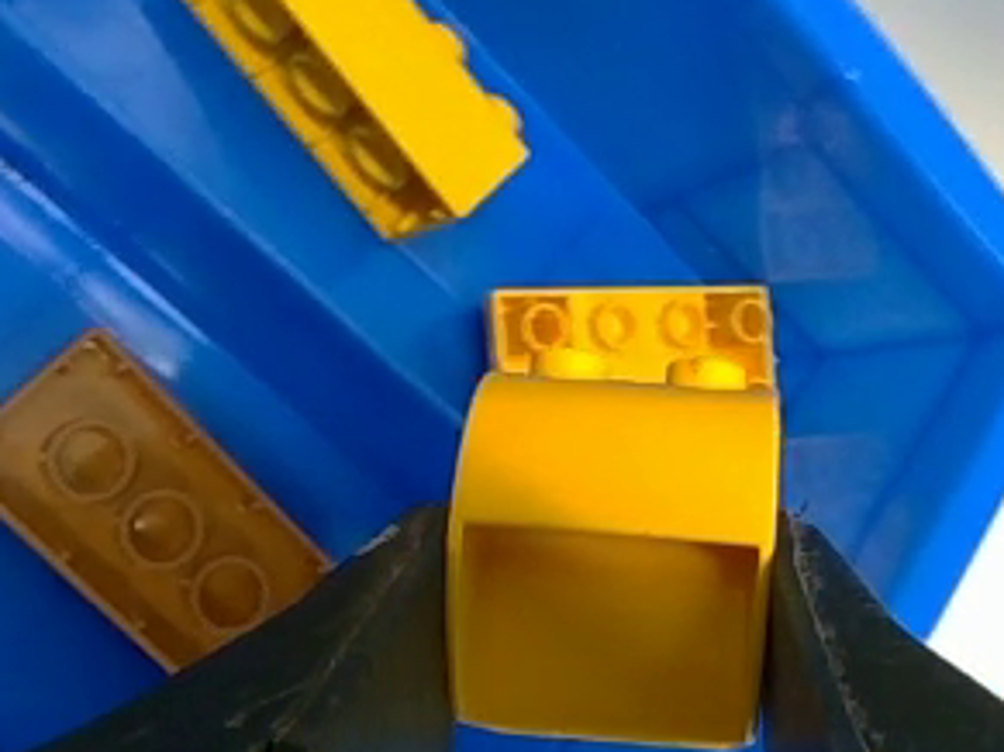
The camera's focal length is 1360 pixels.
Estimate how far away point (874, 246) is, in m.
0.254
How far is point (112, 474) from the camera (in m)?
0.223
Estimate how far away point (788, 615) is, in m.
0.114
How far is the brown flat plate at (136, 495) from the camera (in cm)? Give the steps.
Real size ≈ 3.1 cm
Opposite edges: (71, 577), (210, 438)
Size in pixels = sqrt((210 - 71)^2 + (577 - 438)^2) = 197 px
Distance = focal length * real size / size in pixels = 1360 * 3.1 / 197 = 21.4 cm
